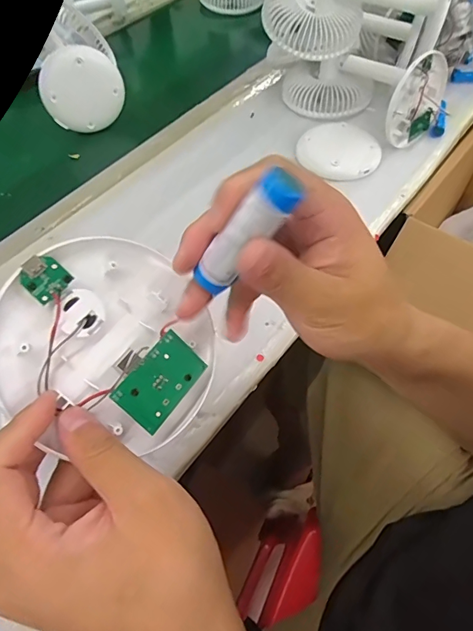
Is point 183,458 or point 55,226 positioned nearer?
point 183,458

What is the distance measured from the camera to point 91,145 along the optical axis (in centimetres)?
66.0

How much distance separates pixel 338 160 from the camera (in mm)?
557

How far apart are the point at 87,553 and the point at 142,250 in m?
0.14

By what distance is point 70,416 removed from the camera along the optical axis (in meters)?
0.20

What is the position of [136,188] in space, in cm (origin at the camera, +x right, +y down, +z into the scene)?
(-12.8, -16.2, 56.0)

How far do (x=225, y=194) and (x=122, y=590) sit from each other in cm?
16.1

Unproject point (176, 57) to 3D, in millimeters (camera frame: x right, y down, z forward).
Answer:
(-138, -589, 1002)

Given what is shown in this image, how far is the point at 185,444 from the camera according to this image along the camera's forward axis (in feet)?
1.24

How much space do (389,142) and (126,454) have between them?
547 mm

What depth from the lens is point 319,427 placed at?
554 mm

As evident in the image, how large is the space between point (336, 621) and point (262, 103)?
642mm

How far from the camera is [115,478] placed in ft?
0.61

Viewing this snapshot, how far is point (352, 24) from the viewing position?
581 mm

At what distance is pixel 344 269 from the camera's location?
21.1 cm

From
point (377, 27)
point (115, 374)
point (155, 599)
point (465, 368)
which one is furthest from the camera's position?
point (377, 27)

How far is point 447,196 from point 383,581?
2.245 feet

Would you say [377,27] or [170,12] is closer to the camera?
[377,27]

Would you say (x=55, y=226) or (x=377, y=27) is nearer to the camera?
(x=55, y=226)

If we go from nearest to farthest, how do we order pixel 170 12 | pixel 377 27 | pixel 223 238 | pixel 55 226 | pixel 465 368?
pixel 223 238
pixel 465 368
pixel 55 226
pixel 377 27
pixel 170 12

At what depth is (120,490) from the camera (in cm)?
18.3

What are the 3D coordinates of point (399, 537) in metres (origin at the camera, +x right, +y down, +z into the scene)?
(0.145, 0.197, 0.390)

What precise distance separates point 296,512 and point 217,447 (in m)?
0.37
